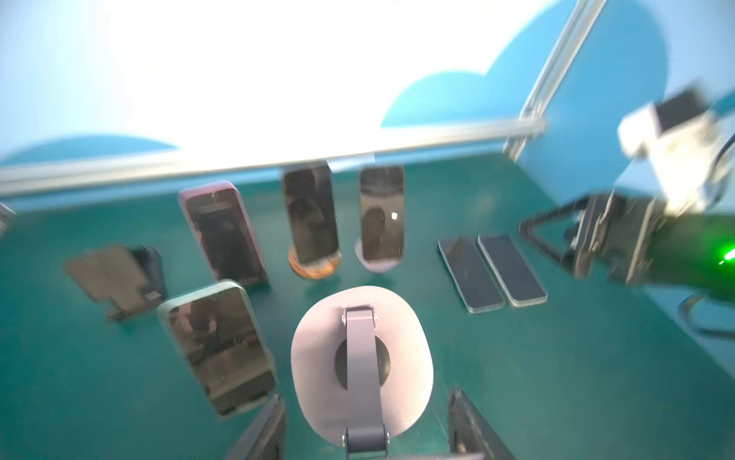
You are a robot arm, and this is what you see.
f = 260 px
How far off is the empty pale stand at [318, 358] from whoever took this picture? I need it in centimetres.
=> 15.4 centimetres.
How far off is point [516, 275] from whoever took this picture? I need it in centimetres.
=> 48.5 centimetres.
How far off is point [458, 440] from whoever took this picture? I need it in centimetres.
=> 7.0 centimetres.
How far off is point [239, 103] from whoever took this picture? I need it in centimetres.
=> 47.9 centimetres.
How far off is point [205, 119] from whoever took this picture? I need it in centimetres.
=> 48.2 centimetres.
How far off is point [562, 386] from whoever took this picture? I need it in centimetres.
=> 37.8 centimetres.
